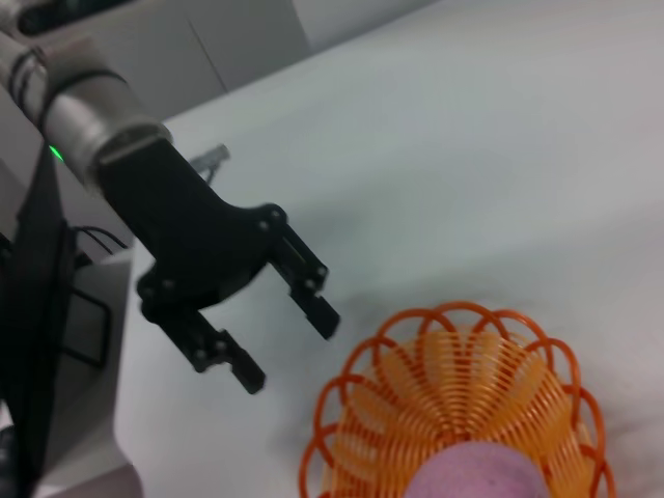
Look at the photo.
Query: Compute the depth of the spot at pixel x=459, y=18 in camera coordinates. Answer in cm. Number only.
Result: 62.5
Query: Compute the depth of the basket at x=455, y=405 in camera coordinates. Answer in cm. Number only.
Result: 31.7
Query: Compute the depth of the spot at pixel x=417, y=59 in camera coordinates. Answer in cm. Number only.
Result: 59.6
Query: Compute the depth of the spot at pixel x=299, y=117 in camera coordinates. Answer in cm. Number only.
Result: 59.8
Query: Compute the depth of the spot at pixel x=587, y=186 in camera coordinates. Answer in cm. Number only.
Result: 40.3
